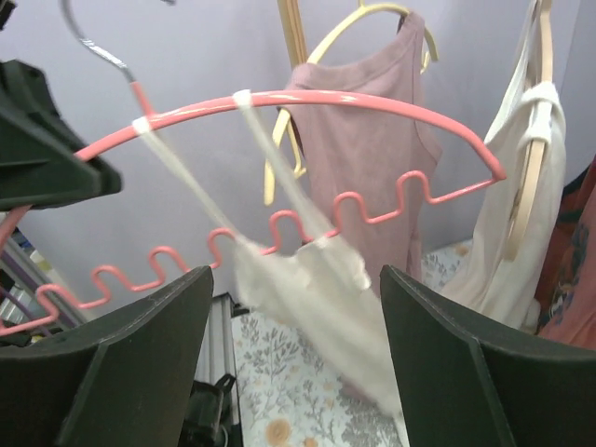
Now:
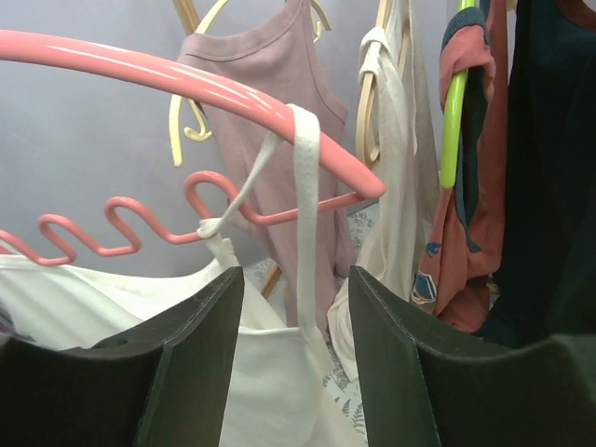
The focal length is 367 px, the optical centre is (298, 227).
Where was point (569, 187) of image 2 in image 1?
out of view
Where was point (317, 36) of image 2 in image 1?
[423, 68]
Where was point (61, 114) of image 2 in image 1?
hidden
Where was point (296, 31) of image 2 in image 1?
[405, 62]
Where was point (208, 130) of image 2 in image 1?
[303, 167]
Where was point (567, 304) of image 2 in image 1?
out of view
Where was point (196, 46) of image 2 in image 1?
[307, 76]
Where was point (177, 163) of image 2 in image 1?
[267, 201]
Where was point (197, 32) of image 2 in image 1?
[310, 61]
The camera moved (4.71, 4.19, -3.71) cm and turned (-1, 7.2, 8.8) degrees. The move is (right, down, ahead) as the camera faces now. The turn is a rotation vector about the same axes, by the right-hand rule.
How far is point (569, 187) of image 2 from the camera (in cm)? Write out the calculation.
Match in image 1: out of view, so can't triangulate
Depth by eye ~ 36.2 cm
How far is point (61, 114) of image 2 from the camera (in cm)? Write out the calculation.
Match in image 1: hidden, so can't triangulate
Depth by eye ~ 58.5 cm
